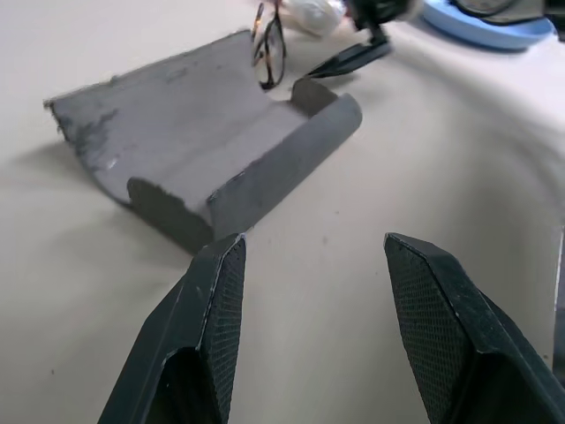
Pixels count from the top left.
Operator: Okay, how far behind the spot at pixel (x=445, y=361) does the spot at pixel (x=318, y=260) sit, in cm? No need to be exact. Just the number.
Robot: 11
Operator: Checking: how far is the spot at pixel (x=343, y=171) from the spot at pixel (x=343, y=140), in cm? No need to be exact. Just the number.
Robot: 2
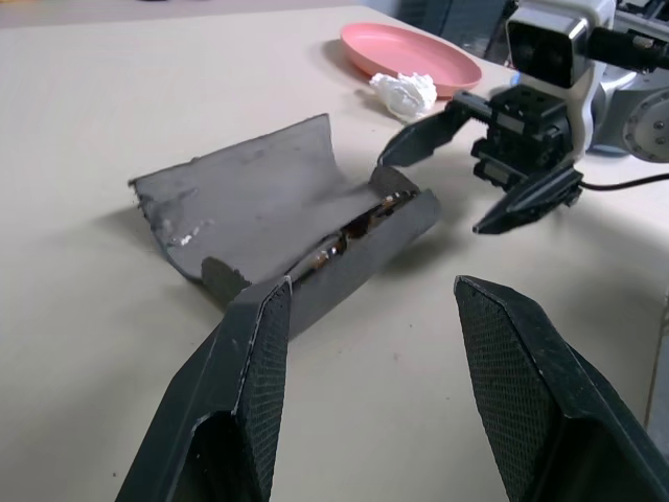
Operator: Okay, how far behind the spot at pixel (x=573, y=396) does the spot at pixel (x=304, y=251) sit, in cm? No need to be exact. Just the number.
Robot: 18
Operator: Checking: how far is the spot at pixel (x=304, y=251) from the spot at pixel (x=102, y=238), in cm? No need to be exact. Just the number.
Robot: 11
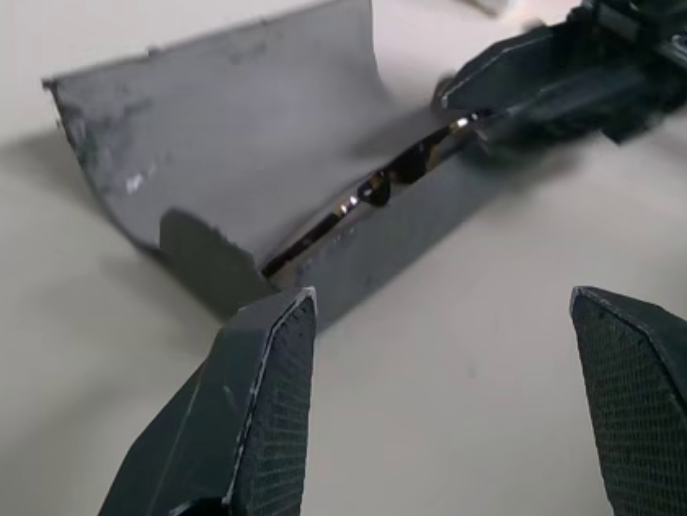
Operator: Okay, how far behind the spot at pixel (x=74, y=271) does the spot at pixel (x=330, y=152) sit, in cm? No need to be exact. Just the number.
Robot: 6
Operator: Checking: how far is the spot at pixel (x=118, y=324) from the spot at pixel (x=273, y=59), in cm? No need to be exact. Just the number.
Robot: 12
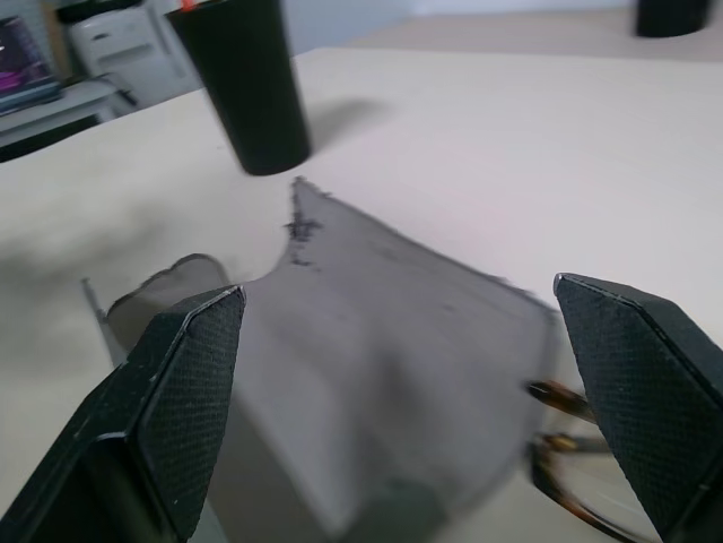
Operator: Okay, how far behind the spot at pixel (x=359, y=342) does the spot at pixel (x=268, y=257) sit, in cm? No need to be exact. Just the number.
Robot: 7
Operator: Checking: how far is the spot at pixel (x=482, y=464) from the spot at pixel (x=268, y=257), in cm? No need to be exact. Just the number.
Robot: 16
